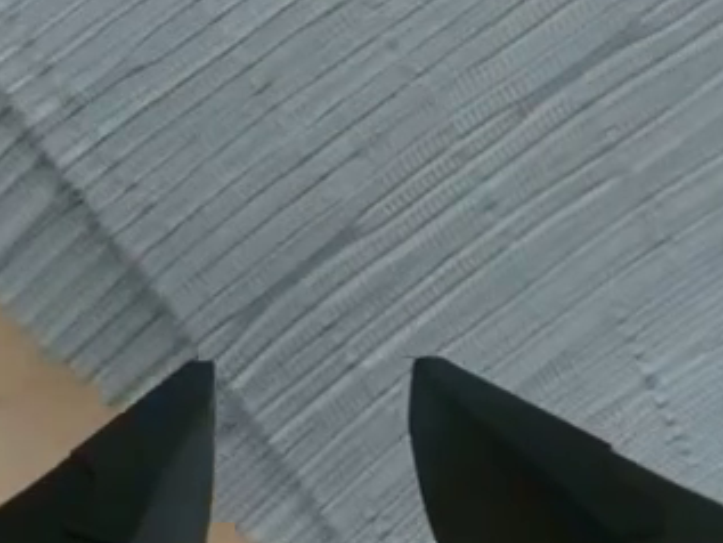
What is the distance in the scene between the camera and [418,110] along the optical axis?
123 millimetres

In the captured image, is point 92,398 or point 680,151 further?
point 680,151

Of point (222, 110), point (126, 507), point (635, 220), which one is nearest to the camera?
point (126, 507)

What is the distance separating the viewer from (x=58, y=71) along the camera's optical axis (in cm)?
10.1

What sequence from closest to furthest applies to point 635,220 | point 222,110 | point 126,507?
point 126,507, point 222,110, point 635,220

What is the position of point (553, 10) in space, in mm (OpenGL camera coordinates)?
(31, 43, -128)

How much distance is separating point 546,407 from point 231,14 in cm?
9.0

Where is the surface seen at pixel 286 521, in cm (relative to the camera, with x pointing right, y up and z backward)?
(-1.4, -4.4, -12.9)

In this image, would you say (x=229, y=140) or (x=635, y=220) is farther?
(x=635, y=220)

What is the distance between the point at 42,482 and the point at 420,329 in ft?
0.257

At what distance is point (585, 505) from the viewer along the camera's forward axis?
0.220 feet

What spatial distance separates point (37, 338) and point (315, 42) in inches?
2.48

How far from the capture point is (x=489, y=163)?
129 mm

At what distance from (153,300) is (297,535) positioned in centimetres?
5.0

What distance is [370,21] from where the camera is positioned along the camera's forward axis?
11.7 centimetres

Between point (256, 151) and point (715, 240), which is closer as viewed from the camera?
point (256, 151)

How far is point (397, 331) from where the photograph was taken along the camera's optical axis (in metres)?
0.129

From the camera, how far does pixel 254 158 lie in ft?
0.374

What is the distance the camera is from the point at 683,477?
0.522 feet

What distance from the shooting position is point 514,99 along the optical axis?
129 mm

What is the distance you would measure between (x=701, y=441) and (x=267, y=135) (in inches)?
4.25

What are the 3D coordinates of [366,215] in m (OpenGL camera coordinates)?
(0.000, 0.009, -0.123)
